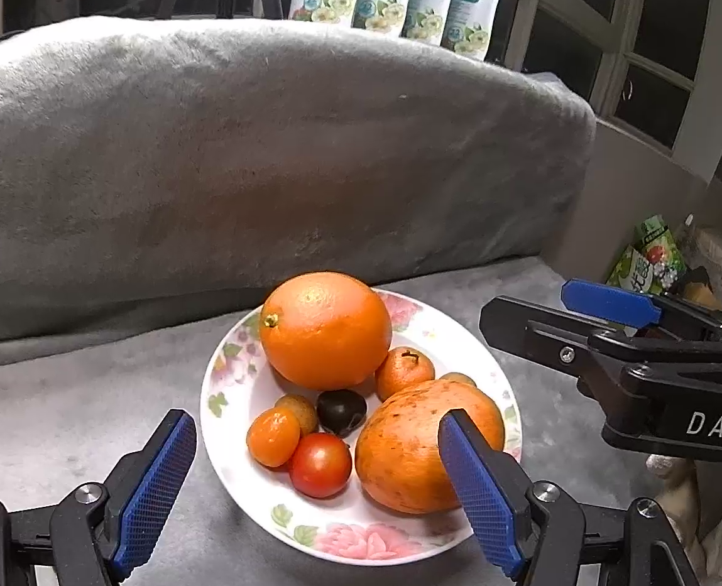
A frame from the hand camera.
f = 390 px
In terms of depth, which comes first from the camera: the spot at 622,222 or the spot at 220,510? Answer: spot at 220,510
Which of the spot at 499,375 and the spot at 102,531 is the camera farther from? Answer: spot at 499,375
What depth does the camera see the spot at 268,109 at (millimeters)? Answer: 188
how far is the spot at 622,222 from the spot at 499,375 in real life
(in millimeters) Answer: 515
